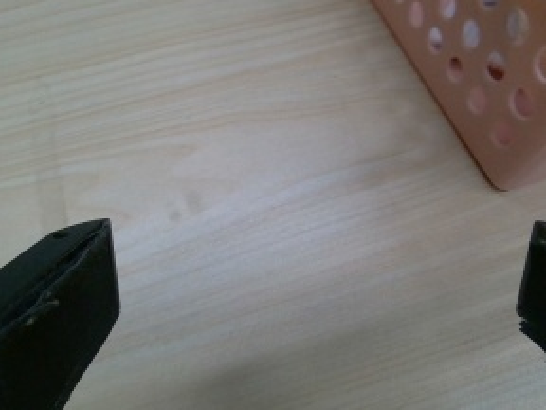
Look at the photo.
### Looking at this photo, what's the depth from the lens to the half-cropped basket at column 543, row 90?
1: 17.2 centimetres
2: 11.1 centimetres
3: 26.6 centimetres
2

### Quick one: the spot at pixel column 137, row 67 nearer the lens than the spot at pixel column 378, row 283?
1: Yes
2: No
2

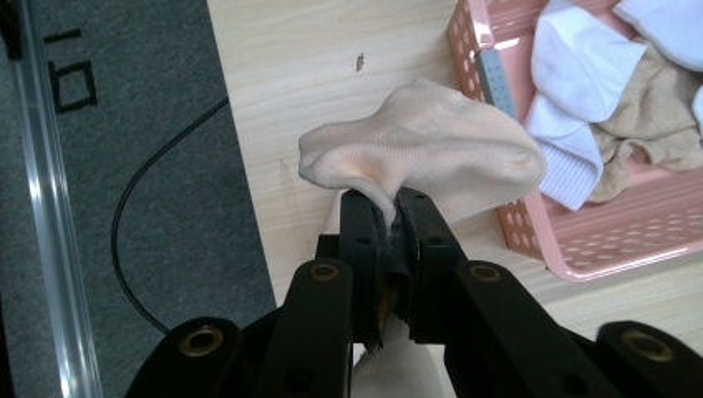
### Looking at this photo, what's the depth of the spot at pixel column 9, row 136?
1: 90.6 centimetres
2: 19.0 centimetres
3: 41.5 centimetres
1

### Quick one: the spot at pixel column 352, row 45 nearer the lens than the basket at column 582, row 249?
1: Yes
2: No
2

